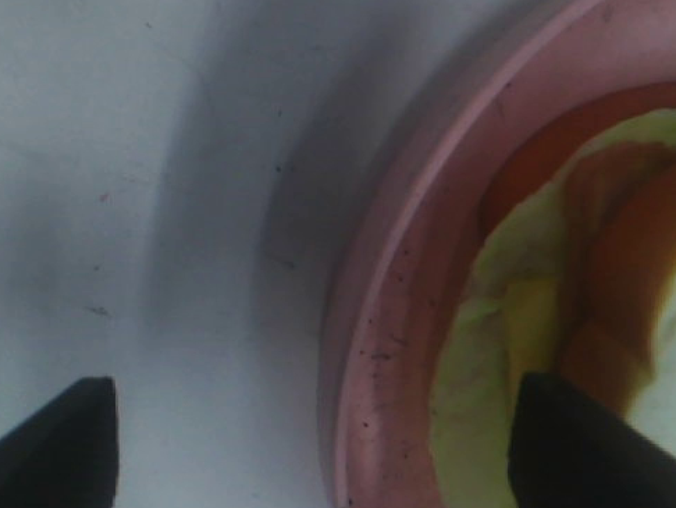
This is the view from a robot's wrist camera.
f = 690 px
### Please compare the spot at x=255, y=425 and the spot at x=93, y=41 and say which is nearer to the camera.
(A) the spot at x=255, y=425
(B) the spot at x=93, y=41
(B)

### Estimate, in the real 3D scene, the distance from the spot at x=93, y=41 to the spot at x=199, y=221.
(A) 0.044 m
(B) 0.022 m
(A)

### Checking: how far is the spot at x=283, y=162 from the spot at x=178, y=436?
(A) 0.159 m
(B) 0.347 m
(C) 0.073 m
(C)

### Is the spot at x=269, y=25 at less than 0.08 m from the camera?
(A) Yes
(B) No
(B)

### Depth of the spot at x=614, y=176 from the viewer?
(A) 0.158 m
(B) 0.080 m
(A)

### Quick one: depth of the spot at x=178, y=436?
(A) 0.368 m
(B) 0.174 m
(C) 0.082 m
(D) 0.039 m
(B)

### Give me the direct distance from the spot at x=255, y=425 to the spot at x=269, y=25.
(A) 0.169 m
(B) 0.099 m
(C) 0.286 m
(B)

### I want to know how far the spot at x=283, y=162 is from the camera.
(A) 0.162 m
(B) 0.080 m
(A)

